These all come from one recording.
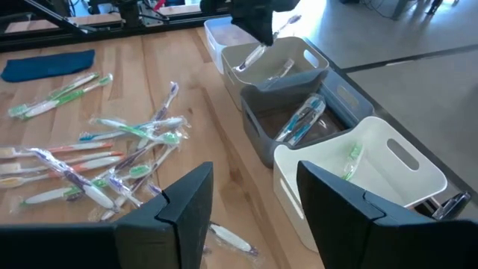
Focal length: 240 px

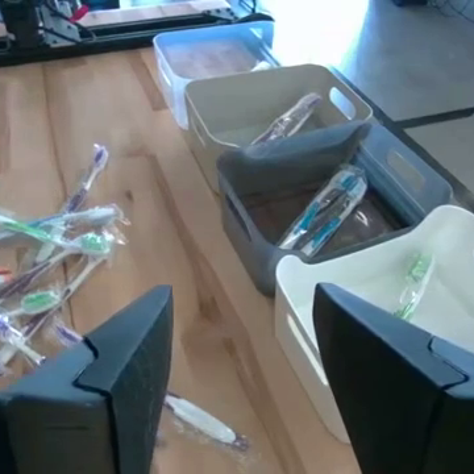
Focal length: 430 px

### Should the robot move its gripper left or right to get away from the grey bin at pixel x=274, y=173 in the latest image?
left

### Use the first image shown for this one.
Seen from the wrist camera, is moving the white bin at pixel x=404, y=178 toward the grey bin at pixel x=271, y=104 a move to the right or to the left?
left

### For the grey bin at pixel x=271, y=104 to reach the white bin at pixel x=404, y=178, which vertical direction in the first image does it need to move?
down

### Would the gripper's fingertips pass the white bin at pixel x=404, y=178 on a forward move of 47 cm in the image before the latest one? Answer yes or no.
yes

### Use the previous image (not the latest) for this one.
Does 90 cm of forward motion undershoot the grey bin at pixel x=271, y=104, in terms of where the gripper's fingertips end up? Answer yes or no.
no

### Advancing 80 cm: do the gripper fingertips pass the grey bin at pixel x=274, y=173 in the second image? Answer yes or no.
yes

